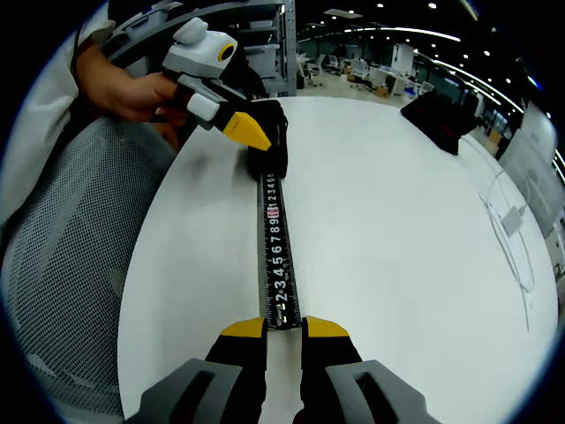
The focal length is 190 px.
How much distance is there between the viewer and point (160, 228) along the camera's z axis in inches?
7.19

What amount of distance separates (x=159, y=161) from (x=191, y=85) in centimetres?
17.6

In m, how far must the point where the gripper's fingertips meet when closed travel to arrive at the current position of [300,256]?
0.050

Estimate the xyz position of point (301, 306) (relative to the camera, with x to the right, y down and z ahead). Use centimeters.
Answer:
(1.3, 6.5, 13.6)

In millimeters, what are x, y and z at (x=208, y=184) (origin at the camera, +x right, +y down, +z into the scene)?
(-97, -51, 221)

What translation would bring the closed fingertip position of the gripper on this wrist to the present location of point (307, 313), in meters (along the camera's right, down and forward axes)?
(0.013, 0.007, 0.007)

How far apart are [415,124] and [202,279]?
0.573 metres

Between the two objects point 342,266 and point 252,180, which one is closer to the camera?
point 342,266

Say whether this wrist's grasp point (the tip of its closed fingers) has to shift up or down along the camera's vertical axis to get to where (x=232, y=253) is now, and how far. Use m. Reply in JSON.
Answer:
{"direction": "up", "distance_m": 0.035}

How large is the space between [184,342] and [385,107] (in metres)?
0.677

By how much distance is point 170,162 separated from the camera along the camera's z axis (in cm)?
29.0

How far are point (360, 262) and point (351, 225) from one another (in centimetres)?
4.0

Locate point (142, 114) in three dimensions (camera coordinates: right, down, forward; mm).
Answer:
(-201, -155, 171)

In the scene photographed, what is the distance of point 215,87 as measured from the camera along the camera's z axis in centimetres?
19.2

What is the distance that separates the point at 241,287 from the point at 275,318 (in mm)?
47

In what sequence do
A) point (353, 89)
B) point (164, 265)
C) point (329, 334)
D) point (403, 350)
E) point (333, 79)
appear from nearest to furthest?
point (329, 334), point (403, 350), point (164, 265), point (353, 89), point (333, 79)

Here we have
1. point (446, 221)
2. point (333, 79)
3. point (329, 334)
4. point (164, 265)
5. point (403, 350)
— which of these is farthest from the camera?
point (333, 79)

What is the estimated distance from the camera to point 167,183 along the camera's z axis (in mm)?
233

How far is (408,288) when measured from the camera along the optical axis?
0.451 feet

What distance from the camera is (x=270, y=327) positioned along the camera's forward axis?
0.109 metres

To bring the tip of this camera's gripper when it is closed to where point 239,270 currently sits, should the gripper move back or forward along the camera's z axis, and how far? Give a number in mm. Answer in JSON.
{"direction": "forward", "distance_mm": 29}

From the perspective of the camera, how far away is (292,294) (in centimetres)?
12.2

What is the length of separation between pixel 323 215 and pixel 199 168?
19.0 cm

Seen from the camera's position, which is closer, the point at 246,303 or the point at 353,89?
the point at 246,303

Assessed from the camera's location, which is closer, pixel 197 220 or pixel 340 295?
pixel 340 295

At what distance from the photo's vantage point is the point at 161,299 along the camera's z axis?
0.136m

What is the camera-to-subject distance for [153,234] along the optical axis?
0.585 feet
